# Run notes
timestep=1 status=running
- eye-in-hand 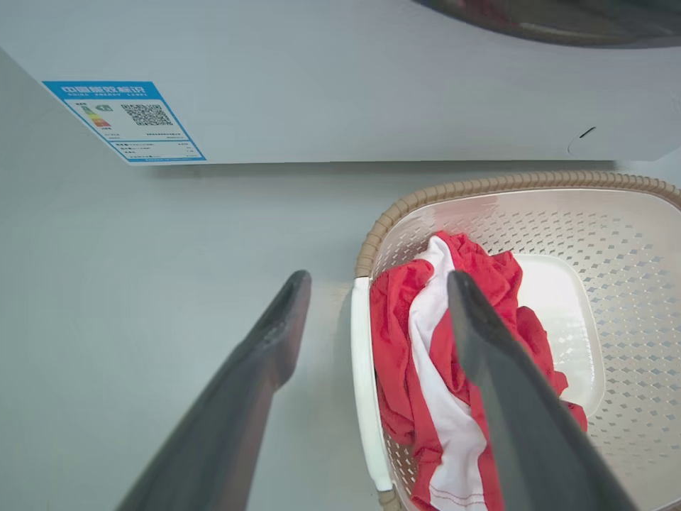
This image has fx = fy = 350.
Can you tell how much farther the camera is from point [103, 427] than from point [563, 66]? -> 8.2 centimeters
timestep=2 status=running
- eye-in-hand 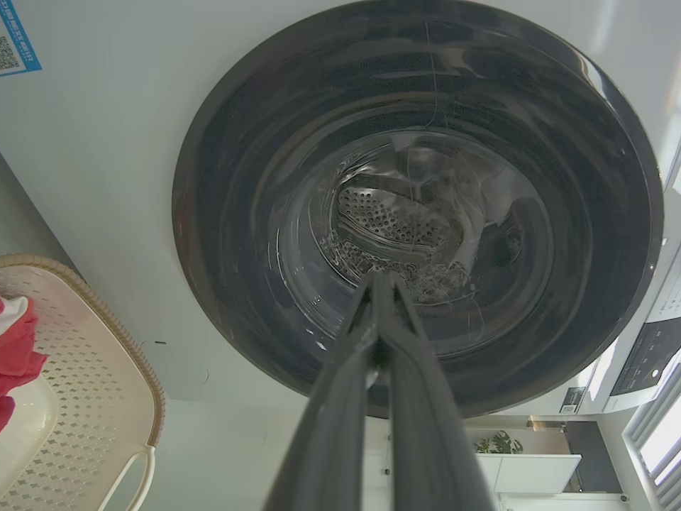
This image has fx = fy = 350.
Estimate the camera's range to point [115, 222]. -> 41.2 centimeters
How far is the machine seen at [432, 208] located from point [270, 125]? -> 18.0 centimeters
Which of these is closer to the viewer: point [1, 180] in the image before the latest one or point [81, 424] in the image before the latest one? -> point [81, 424] in the image before the latest one
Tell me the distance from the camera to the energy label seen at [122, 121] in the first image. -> 26.4 centimeters
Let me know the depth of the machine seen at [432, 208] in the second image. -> 36.8 centimeters
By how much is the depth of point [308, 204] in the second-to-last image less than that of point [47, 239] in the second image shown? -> 8.9 centimeters
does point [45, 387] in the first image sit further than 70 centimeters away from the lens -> no
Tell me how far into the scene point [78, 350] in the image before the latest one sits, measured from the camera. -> 31.3 centimeters
